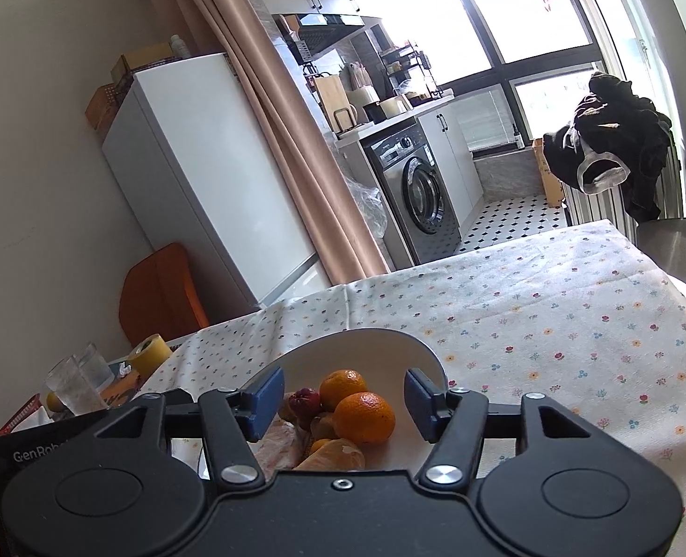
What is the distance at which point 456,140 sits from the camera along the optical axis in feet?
7.47

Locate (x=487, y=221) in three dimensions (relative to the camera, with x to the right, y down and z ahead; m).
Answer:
(1.006, -0.403, 2.265)

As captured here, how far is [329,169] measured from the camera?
49.54 inches

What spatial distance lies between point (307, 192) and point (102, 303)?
922 millimetres

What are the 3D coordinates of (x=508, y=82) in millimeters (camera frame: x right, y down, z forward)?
(1194, -1430, 2028)

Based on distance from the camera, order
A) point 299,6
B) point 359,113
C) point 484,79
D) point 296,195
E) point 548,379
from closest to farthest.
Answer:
point 548,379 → point 296,195 → point 299,6 → point 359,113 → point 484,79

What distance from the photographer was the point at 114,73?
0.89m

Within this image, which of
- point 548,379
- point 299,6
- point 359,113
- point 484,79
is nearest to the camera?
point 548,379

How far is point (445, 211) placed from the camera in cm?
200.1

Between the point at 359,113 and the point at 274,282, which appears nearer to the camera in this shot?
the point at 274,282

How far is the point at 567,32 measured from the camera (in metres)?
1.53

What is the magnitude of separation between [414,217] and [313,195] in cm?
70.2

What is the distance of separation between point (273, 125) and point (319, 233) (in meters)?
0.43

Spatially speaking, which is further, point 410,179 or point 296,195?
point 410,179

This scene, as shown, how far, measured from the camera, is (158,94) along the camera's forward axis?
2.788ft

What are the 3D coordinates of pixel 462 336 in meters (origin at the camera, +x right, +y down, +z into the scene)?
(0.109, 0.052, 0.301)

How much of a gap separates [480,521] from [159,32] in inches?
79.60

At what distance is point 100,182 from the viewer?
115.1cm

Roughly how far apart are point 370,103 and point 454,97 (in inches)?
34.14

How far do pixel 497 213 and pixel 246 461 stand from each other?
256.2cm

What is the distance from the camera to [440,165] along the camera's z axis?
2.03 meters

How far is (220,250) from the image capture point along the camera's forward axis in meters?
1.03
